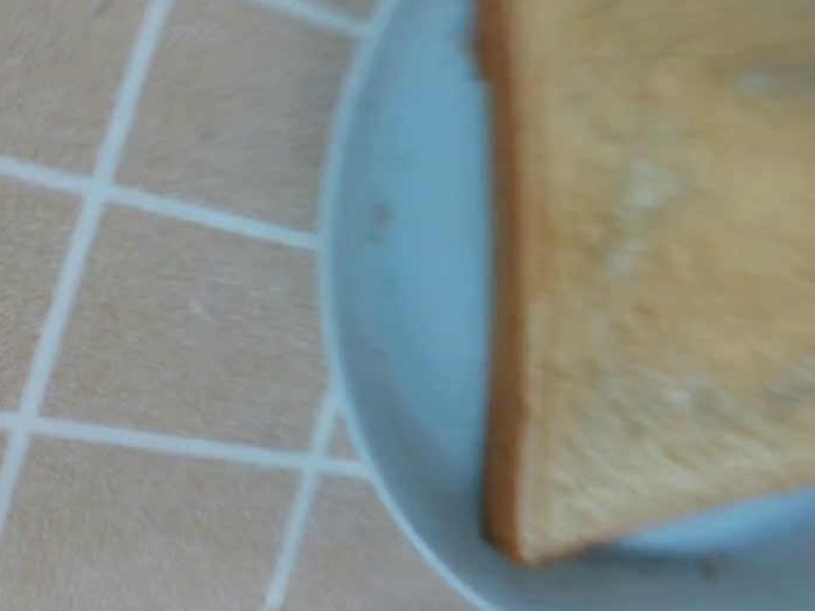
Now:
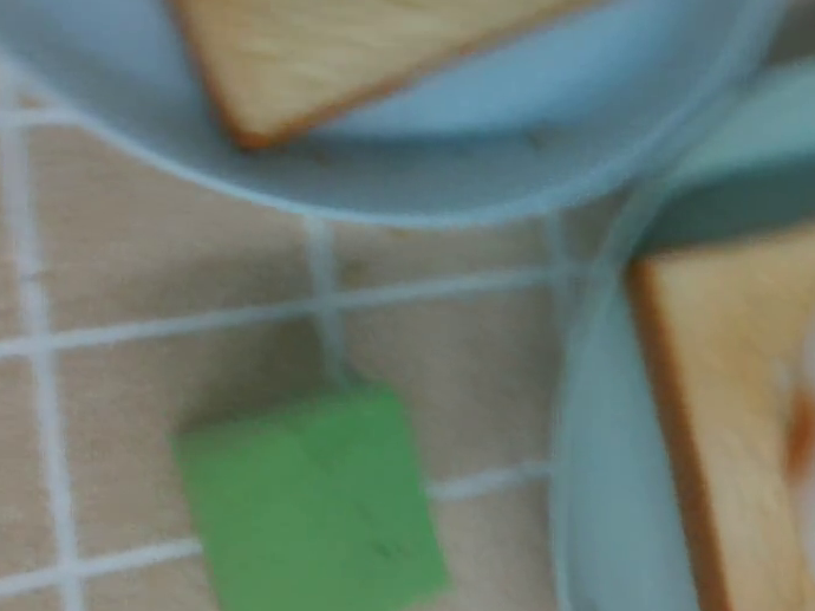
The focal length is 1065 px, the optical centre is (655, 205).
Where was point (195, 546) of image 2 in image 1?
out of view
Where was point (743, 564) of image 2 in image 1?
out of view
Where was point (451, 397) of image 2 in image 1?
out of view
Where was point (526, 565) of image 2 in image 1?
out of view
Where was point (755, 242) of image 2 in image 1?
out of view
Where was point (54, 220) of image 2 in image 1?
[315, 566]
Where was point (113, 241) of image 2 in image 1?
[352, 596]
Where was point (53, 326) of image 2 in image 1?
out of view
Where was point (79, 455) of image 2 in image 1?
out of view
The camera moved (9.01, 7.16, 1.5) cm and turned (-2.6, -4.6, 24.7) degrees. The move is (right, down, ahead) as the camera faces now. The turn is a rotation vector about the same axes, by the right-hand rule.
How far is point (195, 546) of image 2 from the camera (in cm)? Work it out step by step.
In image 1: out of view, so can't triangulate
Depth ≈ 19.4 cm
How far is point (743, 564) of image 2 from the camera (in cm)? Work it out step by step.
In image 1: out of view, so can't triangulate
Depth ≈ 22.3 cm
